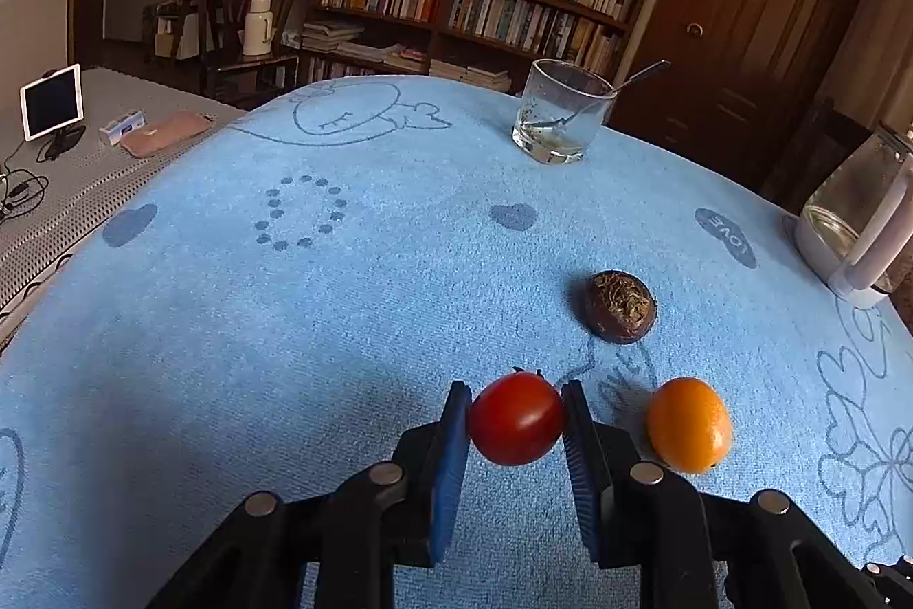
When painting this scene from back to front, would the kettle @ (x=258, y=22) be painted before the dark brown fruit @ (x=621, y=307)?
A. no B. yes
B
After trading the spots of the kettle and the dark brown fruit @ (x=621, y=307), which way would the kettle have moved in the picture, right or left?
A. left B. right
B
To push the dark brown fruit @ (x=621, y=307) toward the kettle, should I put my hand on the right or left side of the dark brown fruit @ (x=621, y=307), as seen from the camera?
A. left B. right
B
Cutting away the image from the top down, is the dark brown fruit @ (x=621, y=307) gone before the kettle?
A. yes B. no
B
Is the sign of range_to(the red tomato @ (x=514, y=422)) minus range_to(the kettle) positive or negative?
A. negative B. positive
A
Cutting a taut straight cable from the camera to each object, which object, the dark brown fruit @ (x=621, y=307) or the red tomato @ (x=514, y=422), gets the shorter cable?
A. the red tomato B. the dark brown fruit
A
